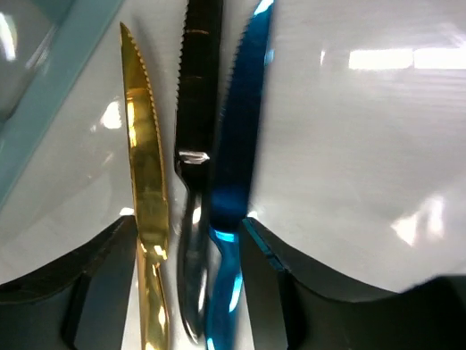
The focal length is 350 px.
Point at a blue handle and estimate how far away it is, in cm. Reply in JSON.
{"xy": [221, 312], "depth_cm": 19.5}
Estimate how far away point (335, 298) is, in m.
0.061
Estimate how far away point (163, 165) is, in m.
0.179
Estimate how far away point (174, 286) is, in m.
0.206
